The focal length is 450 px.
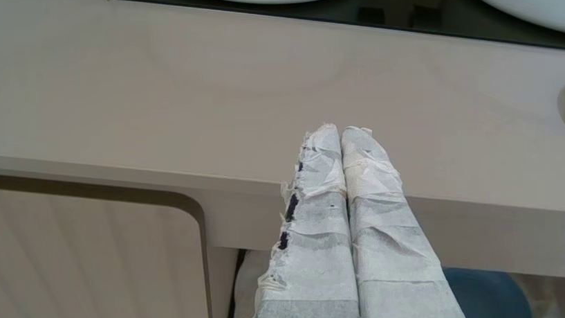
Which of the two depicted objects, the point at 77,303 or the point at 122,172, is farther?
the point at 77,303

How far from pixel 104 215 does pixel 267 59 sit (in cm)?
22.0

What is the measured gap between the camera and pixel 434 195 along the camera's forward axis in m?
0.336

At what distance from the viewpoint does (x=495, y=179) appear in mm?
355

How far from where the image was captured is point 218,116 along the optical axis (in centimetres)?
39.2

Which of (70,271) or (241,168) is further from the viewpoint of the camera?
(70,271)

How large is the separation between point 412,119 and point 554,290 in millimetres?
571

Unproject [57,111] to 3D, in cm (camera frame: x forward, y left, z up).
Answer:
(38.4, 18.8, 3.9)

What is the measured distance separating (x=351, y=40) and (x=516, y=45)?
0.208 metres

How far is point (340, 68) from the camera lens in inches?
18.41

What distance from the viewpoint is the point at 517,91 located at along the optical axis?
1.503 feet

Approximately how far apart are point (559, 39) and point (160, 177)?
0.519 m

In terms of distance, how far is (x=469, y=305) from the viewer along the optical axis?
0.738 m

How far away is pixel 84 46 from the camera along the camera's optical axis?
0.465 meters

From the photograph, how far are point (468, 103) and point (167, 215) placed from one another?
0.303m

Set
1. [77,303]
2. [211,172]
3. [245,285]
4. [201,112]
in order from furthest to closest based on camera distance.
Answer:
1. [245,285]
2. [77,303]
3. [201,112]
4. [211,172]

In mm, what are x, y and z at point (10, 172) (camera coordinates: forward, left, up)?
(367, 217, -11)

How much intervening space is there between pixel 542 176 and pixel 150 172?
316 millimetres

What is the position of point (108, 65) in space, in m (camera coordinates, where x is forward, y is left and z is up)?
(0.441, 0.166, 0.090)

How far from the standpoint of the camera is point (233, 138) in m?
0.373

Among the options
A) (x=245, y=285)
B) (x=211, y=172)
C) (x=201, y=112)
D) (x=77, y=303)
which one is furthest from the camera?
(x=245, y=285)

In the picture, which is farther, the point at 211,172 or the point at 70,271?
the point at 70,271

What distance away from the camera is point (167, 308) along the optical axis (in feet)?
1.535
